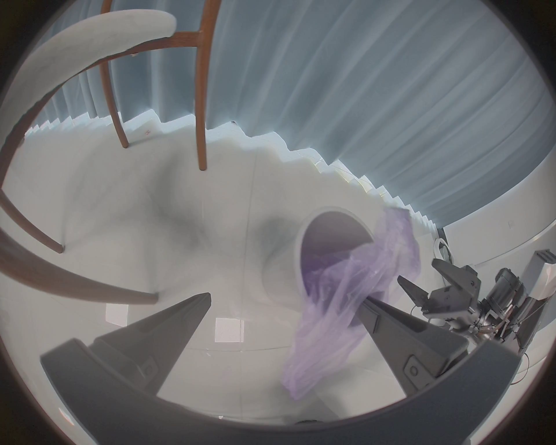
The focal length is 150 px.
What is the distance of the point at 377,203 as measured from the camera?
0.822 m

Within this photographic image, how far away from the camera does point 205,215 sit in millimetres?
415

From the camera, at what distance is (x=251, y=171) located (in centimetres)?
53.7

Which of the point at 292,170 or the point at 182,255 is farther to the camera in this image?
the point at 292,170

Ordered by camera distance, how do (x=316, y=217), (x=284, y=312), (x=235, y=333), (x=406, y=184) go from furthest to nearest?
(x=406, y=184), (x=284, y=312), (x=235, y=333), (x=316, y=217)

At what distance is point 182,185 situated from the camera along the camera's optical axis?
415mm

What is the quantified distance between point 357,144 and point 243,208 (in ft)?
2.093

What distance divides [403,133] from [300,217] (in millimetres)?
617

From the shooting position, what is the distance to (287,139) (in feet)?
1.995

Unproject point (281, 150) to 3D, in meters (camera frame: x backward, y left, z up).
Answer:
(-0.654, -0.017, 0.336)

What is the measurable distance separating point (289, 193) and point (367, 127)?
1.384 feet

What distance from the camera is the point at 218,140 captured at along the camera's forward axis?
534mm

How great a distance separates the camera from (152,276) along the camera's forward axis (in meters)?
0.300

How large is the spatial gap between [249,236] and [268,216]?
0.321ft

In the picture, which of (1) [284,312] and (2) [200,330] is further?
(1) [284,312]

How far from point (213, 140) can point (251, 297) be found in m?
0.578

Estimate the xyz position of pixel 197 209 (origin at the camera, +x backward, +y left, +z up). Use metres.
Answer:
(-0.411, 0.238, 0.041)

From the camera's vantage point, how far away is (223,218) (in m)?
0.433

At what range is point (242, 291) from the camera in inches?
14.99

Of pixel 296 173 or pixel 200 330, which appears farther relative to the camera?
pixel 296 173

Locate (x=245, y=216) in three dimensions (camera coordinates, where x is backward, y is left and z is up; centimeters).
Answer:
(-46.3, 10.1, 1.9)

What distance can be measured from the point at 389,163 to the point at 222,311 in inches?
39.23

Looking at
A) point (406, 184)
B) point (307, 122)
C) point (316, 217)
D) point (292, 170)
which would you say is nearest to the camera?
point (316, 217)
